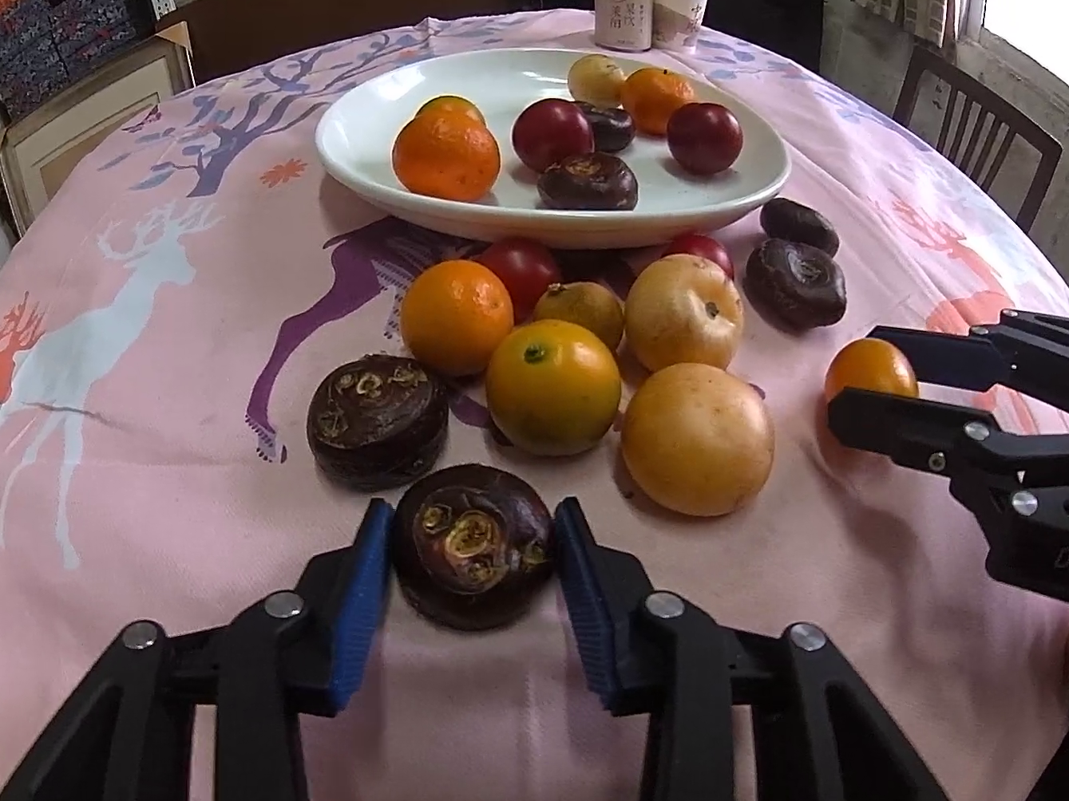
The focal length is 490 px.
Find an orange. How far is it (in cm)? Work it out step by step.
Position in the image: (459, 311)
Endpoints: (422, 363), (487, 269)
Apparent size = sqrt((487 - 422)**2 + (363 - 269)**2) = 114 px
Actual size ~ 3.4 cm
Distance = focal length * actual size / apparent size = 490 * 3.4 / 114 = 14.6 cm
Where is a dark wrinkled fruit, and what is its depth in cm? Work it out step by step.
Position in the image: (472, 527)
Endpoints: (392, 548), (549, 545)
Apparent size = sqrt((549 - 392)**2 + (548 - 545)**2) = 157 px
Actual size ~ 3.7 cm
Distance = focal length * actual size / apparent size = 490 * 3.7 / 157 = 11.5 cm
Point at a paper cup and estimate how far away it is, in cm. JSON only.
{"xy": [676, 1], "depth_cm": 37.1}
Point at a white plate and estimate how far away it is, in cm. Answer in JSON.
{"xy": [357, 131], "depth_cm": 24.4}
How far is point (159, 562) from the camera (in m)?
0.120
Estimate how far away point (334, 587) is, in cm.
8.6
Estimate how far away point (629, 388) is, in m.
0.153
